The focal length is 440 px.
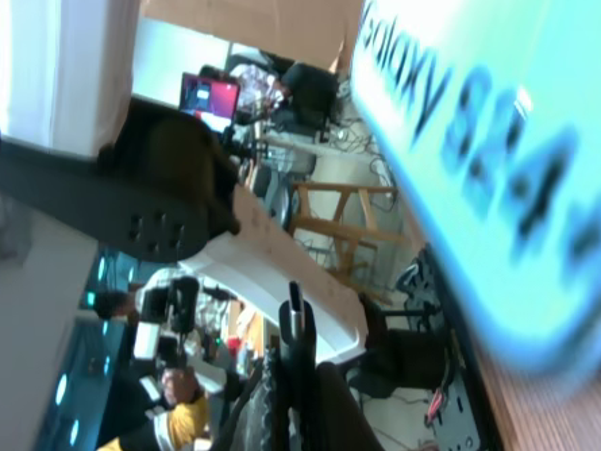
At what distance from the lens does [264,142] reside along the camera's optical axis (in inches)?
112.50

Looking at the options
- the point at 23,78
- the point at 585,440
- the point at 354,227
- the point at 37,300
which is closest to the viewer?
the point at 23,78

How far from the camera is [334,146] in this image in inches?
133.71

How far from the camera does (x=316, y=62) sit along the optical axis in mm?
788

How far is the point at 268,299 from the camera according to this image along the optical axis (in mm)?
334

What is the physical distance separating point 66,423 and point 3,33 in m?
4.40

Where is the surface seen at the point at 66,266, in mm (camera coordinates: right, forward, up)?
(-2123, 4015, -374)

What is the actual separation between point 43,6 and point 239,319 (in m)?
1.86

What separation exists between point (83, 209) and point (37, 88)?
68 mm

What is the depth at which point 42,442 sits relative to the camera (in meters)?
3.70

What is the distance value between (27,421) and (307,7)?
411.4 cm

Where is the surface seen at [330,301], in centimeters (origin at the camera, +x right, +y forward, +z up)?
(2.6, 37.4, -6.5)

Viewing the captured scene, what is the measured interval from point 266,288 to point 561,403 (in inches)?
10.34

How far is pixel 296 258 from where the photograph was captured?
0.34 metres

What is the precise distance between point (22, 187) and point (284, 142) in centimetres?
291.1

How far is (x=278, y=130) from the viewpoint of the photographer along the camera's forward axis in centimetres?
350.6

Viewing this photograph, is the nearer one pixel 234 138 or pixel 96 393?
pixel 234 138

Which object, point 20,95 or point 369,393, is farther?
point 369,393

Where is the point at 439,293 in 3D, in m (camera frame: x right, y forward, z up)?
(0.168, 0.523, -0.082)

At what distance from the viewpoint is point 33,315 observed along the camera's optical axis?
381.3 cm

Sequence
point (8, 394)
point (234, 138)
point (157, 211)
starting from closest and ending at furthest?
point (157, 211) < point (234, 138) < point (8, 394)

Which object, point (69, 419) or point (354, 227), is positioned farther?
point (69, 419)

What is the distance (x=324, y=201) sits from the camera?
2542 millimetres
